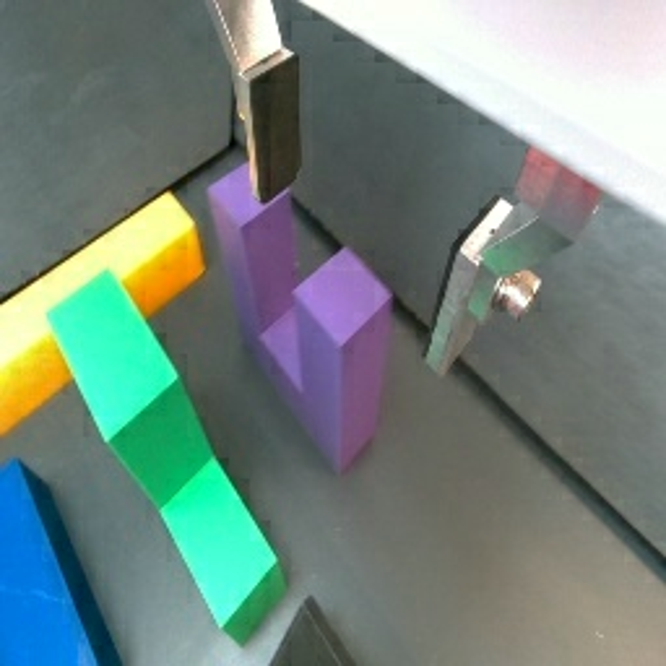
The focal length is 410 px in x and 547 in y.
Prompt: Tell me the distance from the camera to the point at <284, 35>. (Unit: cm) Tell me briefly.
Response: About 35.0 cm.

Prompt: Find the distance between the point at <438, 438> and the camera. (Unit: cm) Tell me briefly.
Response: About 25.2 cm.

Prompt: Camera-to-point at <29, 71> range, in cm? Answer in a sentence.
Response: I'd estimate 29.9 cm.

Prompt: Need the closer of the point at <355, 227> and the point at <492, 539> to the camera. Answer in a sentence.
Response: The nearer one is the point at <492, 539>.

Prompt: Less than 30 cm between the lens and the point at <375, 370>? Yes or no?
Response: Yes

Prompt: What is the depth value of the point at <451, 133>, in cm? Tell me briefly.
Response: About 27.1 cm from the camera.

